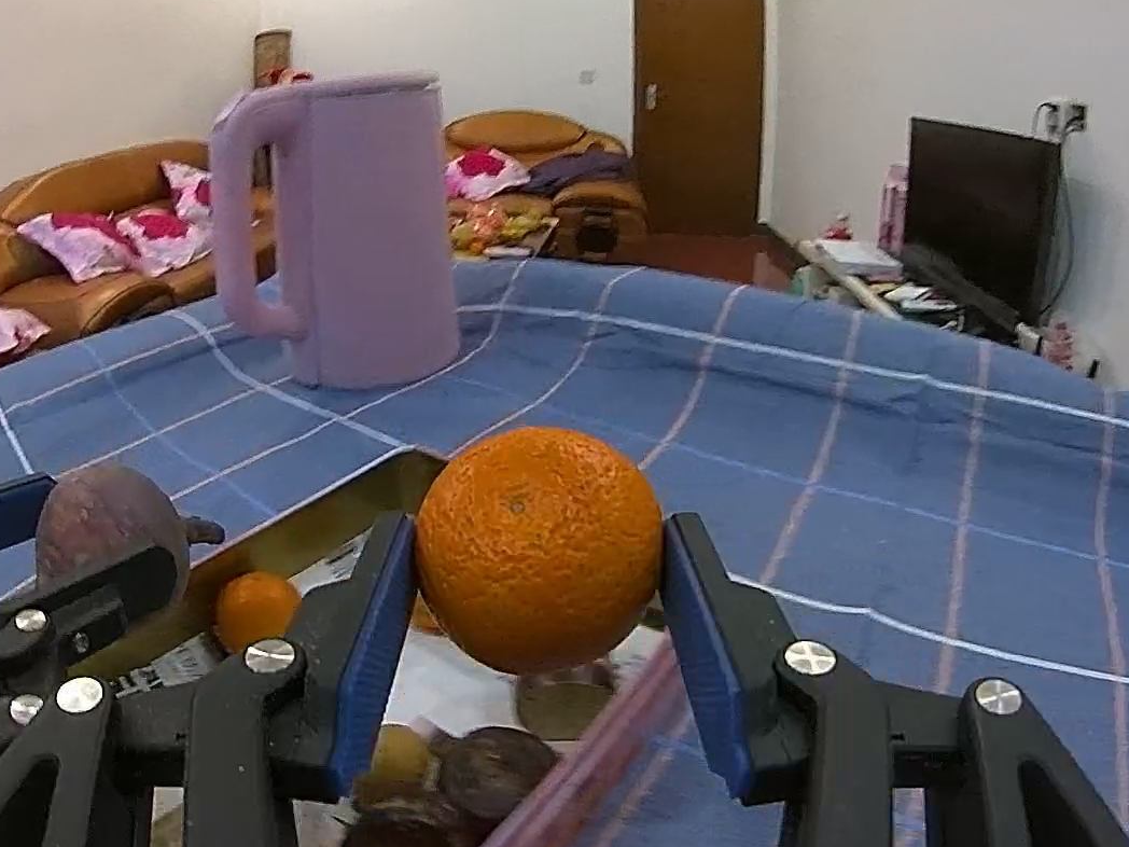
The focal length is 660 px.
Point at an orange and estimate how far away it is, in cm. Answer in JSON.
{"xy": [540, 527], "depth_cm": 10.5}
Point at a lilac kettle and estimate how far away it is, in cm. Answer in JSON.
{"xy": [361, 200], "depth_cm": 41.7}
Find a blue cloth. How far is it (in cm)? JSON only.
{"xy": [947, 508], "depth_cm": 29.7}
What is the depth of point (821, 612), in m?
0.24
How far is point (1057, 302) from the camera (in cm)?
127.2
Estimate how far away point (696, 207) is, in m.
4.33
